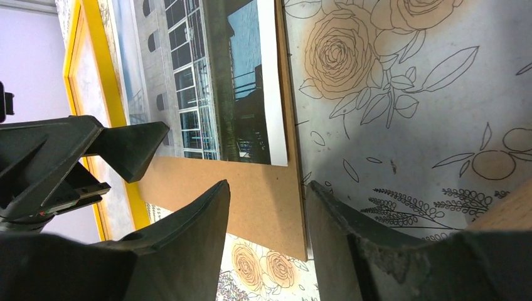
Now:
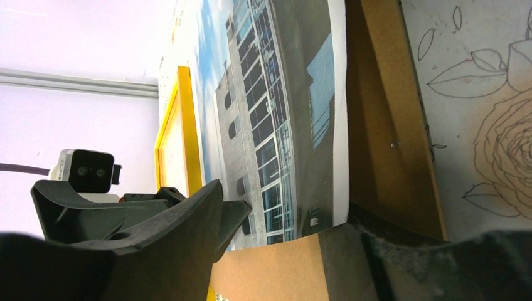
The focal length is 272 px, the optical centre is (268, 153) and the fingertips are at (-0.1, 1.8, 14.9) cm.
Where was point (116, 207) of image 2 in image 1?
[34, 125]
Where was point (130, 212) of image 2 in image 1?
[52, 128]
